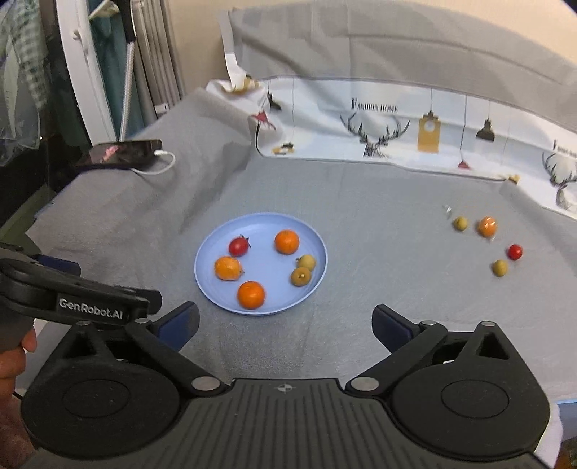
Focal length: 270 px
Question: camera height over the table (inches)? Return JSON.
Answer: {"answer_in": 12.7}

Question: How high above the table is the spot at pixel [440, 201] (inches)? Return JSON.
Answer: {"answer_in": 0.0}

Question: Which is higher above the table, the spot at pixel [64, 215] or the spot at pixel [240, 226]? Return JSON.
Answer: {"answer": "spot at pixel [64, 215]"}

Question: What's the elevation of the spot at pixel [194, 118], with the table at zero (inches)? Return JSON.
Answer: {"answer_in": 6.4}

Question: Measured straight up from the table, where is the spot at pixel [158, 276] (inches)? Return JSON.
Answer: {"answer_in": 1.5}

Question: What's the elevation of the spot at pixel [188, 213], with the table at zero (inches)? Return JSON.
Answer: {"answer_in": 2.0}

